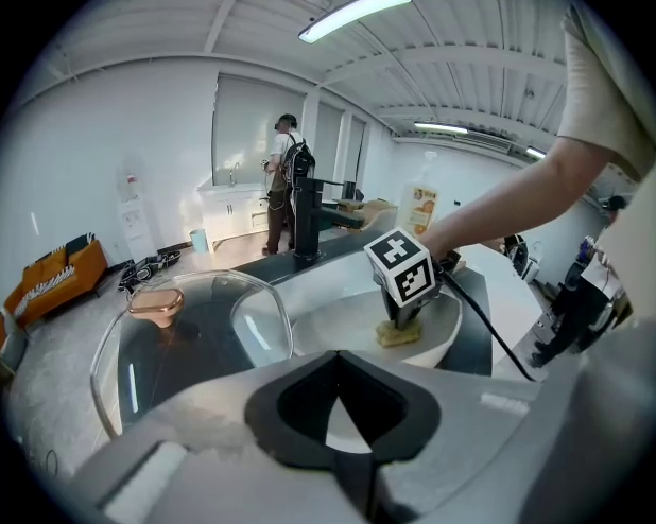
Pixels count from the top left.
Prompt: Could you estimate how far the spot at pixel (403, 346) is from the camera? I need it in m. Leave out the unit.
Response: 0.29

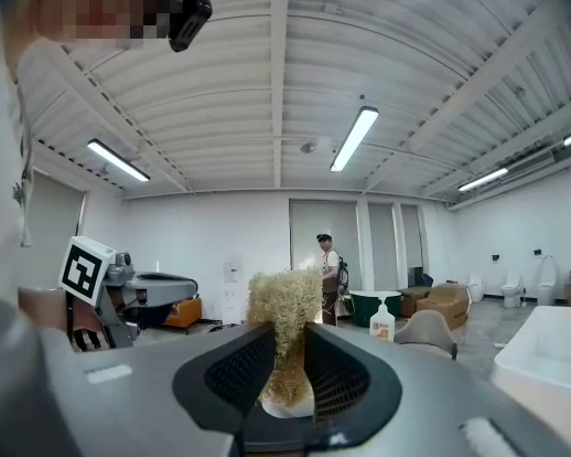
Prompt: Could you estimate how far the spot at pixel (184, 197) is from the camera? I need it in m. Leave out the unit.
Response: 3.30

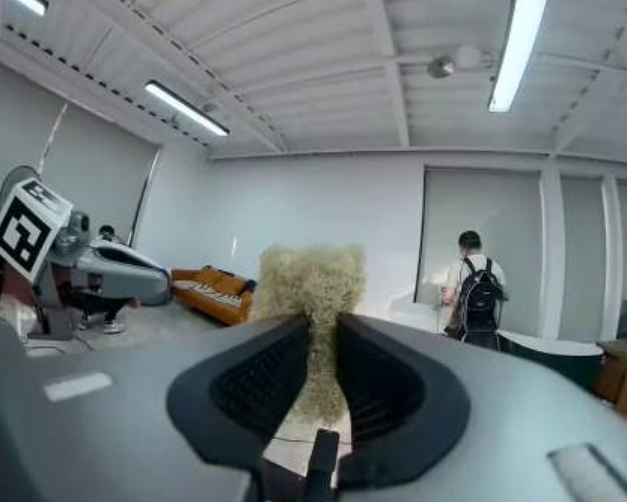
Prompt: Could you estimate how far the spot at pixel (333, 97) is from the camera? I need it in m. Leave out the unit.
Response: 2.01

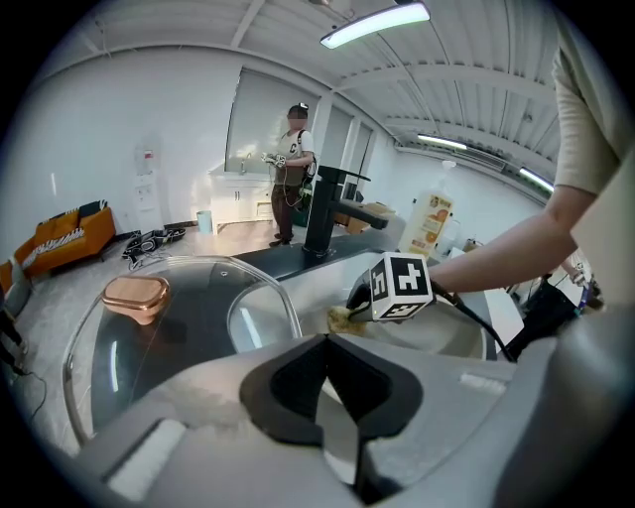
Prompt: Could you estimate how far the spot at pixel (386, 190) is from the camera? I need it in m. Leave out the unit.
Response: 4.38

